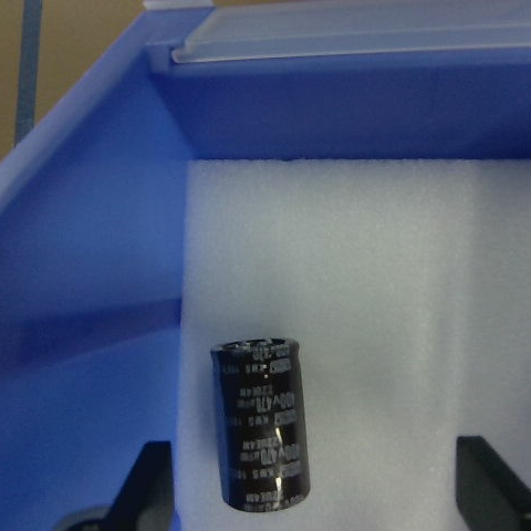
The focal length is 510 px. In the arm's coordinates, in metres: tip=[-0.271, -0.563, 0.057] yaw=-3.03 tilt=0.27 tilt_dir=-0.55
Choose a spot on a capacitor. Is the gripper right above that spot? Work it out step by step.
Capacitor: at (261, 434)
Where the gripper would land: (328, 418)
Offset right in the picture ≈ -0.021 m
Offset up in the picture ≈ 0.000 m
Picture right, in the arm's axes = (cos(yaw), sin(yaw)) = (cos(-3.03), sin(-3.03)) = (-0.994, -0.111)
Picture up, in the arm's axes = (-sin(yaw), cos(yaw)) = (0.111, -0.994)
Move = offset right * picture right + offset up * picture up = -0.021 * (-0.994, -0.111) + 0.000 * (0.111, -0.994) = (0.021, 0.002) m
New position = tip + move = (-0.271, -0.563) + (0.021, 0.002) = (-0.250, -0.561) m
Distance to move = sqrt(0.021^2 + 0.002^2) = 0.021 m
Lined up (within 0.02 m)? 0.021 >= 0.02, so no
